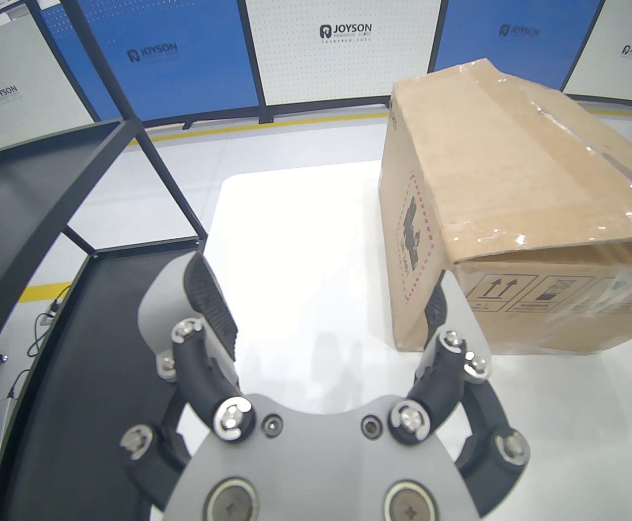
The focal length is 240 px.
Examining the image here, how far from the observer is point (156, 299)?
8.6 cm

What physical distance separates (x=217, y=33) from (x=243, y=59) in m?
0.237

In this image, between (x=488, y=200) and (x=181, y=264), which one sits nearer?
(x=181, y=264)

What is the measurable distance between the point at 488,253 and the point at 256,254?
29.4 centimetres

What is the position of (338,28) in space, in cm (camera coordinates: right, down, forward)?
(11.9, -176.3, 168.9)

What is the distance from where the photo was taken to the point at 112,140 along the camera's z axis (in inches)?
14.85

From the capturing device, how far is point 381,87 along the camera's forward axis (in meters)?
2.039

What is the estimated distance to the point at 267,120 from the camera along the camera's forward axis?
2.124 meters

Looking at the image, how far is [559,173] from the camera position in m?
0.146

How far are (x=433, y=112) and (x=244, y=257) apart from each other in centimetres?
29.4

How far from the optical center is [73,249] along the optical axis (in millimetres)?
1225

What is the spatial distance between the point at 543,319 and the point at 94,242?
182.7 cm

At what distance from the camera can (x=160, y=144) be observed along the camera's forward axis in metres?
1.973

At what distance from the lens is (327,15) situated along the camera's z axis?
161.9 cm

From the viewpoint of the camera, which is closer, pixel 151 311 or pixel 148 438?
pixel 148 438

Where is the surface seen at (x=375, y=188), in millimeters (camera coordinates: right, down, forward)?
(96, -131, 428)

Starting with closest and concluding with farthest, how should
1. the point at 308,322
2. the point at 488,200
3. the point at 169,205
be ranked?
1. the point at 488,200
2. the point at 308,322
3. the point at 169,205

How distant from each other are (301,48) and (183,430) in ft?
7.879

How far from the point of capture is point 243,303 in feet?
0.999

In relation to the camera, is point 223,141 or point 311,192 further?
point 223,141

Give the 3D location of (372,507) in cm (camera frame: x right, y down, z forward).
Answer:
(1.0, 5.1, 4.5)

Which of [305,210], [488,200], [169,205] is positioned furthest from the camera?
[169,205]

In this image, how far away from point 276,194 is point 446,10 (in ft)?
7.772
